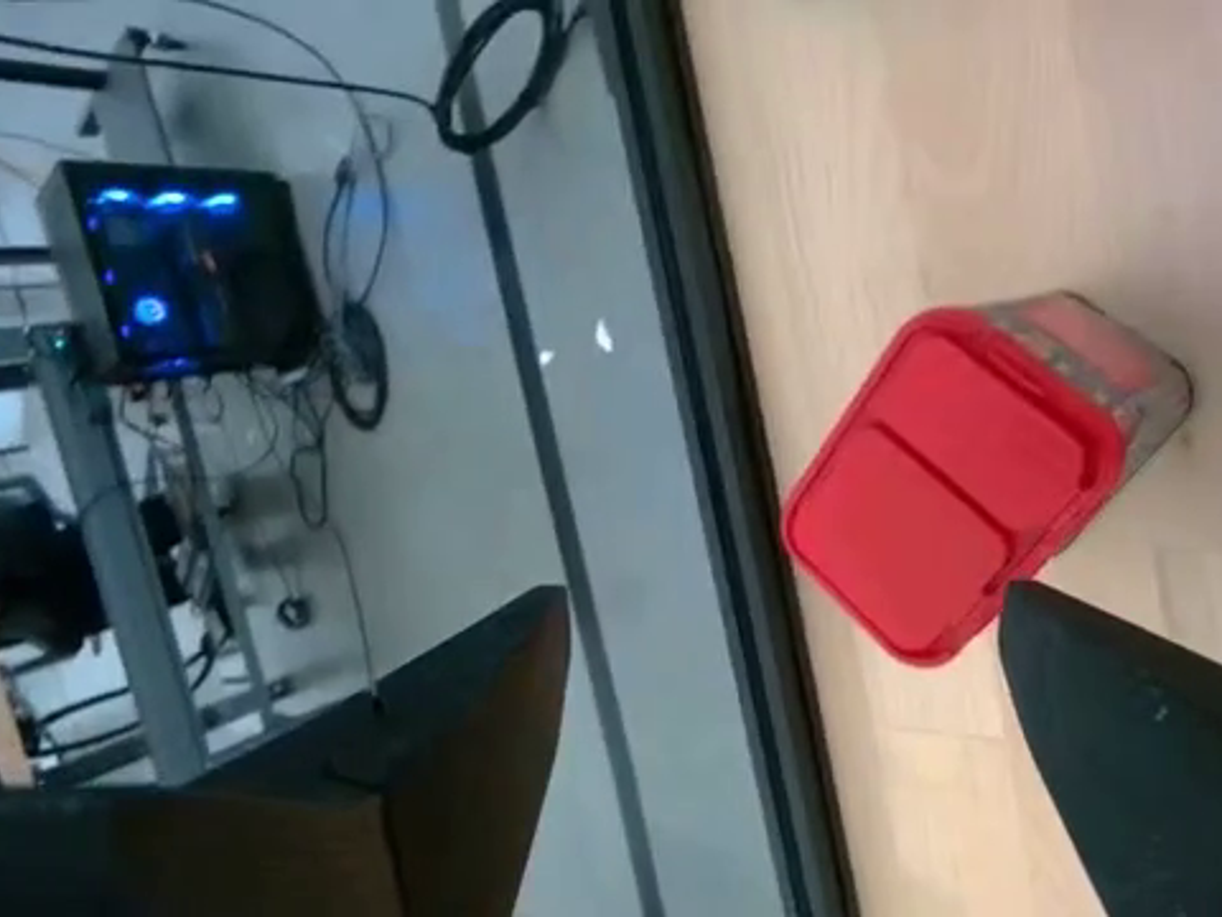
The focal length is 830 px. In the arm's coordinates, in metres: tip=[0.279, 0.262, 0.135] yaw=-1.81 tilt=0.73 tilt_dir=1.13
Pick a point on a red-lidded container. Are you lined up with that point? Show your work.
Red-lidded container: at (1017, 406)
Where the gripper would land, going straight down: (974, 515)
Error right in the image ≈ 0.006 m
Error up in the image ≈ 0.021 m
Image right, in the arm's axes = (cos(yaw), sin(yaw)) = (cos(-1.81), sin(-1.81)) = (-0.237, -0.972)
Image up, in the arm's axes = (-sin(yaw), cos(yaw)) = (0.972, -0.237)
Move = error right × image right + error up × image up = 0.006 × (-0.237, -0.972) + 0.021 × (0.972, -0.237) = (0.019, -0.011) m
Goal = tip + move = (0.279, 0.262) + (0.019, -0.011) = (0.298, 0.251) m
Distance to move = √(0.019² + (-0.011)²) = 0.022 m
Lined up (within 0.02 m)? 0.022 ≥ 0.02, so no
